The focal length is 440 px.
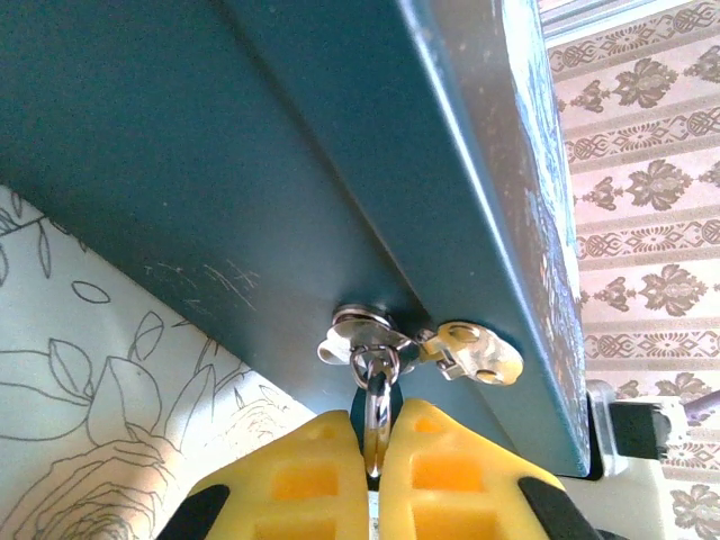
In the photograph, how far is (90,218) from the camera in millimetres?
74

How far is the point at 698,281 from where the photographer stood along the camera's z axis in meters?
0.557

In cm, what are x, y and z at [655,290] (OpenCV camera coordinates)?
(38.9, 2.7, 57.9)

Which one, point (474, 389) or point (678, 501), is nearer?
point (474, 389)

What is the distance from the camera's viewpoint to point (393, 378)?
0.082 meters

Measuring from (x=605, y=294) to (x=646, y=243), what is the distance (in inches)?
3.33

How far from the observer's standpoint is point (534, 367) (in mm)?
84

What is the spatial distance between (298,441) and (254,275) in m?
0.030

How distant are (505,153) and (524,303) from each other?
23mm

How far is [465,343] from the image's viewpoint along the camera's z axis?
0.252 ft

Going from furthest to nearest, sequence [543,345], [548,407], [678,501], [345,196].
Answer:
[678,501]
[548,407]
[543,345]
[345,196]

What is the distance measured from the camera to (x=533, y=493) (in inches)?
2.35

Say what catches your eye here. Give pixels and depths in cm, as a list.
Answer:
- padlock (378, 388): 8.0 cm

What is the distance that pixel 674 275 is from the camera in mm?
569

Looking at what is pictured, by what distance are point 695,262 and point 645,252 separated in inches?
2.25

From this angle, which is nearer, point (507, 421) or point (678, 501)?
point (507, 421)

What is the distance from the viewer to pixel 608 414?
0.191 metres

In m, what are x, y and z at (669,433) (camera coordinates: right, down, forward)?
(0.131, 0.070, 0.185)
